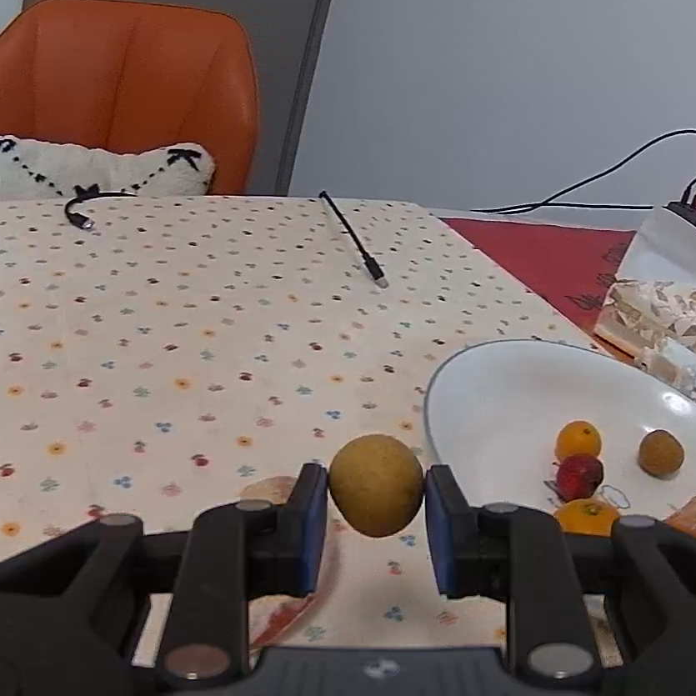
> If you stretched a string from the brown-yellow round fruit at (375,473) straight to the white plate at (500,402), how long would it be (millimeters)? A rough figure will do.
201 mm.
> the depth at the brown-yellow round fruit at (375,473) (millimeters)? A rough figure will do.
147 mm.
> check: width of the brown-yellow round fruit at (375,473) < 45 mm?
Yes.
